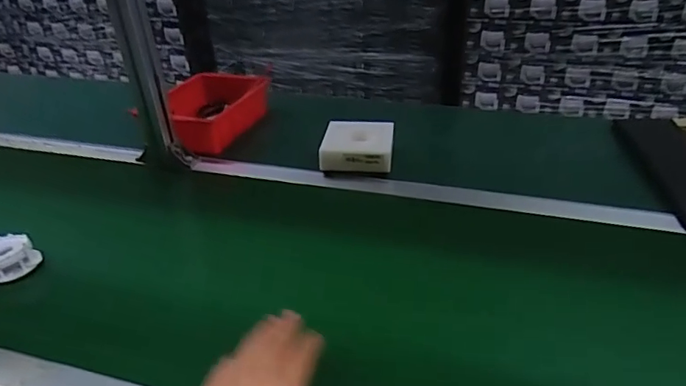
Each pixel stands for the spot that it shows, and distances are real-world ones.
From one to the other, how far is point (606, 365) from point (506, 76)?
145.8 centimetres

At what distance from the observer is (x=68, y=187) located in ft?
2.770

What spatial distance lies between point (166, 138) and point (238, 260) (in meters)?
0.335

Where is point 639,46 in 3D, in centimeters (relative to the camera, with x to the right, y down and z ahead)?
(110.5, -54.4, 183.7)

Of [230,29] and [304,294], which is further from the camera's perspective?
[230,29]

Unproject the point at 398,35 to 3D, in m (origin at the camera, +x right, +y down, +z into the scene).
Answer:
(0.226, -0.639, 2.008)

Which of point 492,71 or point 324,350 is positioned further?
point 492,71

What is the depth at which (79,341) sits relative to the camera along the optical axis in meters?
0.850

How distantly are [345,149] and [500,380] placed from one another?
59.1 cm

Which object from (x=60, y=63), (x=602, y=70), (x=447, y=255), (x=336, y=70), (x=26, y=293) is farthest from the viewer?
(x=60, y=63)

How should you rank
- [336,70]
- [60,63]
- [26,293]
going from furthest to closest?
1. [60,63]
2. [336,70]
3. [26,293]

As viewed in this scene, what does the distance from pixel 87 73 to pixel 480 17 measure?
1913 mm

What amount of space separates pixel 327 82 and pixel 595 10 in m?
1.096

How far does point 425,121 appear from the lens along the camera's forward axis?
90.12 inches

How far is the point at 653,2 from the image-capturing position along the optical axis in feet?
5.732

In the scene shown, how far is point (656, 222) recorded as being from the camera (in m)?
0.694

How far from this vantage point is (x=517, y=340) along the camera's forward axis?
99.6cm

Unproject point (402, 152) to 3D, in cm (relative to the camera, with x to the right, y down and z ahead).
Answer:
(28.6, -19.4, 238.6)

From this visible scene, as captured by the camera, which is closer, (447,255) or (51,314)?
(51,314)

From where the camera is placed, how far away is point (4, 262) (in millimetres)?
630

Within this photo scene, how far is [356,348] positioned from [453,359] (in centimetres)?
22.1

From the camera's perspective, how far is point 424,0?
1.913m

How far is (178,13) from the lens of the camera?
2.243 metres
